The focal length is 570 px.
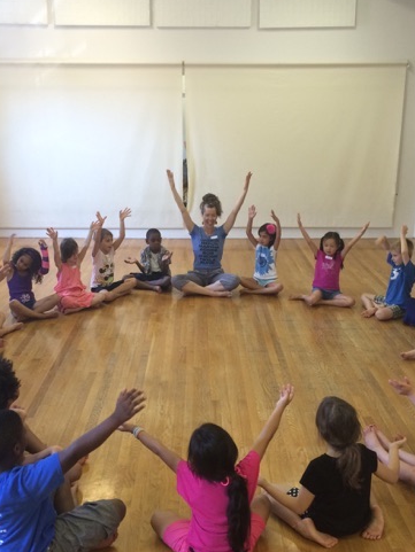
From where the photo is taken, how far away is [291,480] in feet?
7.94

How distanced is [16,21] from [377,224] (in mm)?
4889

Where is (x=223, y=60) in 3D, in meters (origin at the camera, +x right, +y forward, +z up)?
(0.19, 6.65, 2.52)

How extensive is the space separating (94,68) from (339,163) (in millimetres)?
3119

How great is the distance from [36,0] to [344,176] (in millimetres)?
4105

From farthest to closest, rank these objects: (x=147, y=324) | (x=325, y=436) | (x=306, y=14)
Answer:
(x=306, y=14) > (x=147, y=324) > (x=325, y=436)

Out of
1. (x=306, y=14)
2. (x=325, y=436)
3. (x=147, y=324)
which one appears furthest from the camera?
(x=306, y=14)

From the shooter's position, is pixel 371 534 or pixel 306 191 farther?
pixel 306 191

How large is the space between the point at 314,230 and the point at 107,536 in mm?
5579

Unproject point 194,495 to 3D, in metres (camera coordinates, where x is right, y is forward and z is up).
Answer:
(-0.04, 1.84, -0.71)

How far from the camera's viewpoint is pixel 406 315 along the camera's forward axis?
429cm

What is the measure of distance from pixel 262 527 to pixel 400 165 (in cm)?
578

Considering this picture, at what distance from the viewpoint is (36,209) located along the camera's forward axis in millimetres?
7046

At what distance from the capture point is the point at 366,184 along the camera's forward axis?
696 cm

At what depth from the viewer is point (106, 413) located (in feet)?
9.79

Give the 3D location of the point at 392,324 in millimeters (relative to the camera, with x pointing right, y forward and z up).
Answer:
(1403, 4326, -366)

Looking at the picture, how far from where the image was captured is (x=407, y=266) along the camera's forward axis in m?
4.33

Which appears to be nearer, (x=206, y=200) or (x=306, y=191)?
(x=206, y=200)

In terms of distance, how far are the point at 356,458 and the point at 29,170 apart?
597cm

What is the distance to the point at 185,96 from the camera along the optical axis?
22.2 ft

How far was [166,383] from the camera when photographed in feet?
10.9

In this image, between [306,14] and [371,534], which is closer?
[371,534]

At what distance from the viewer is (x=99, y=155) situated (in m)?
6.90
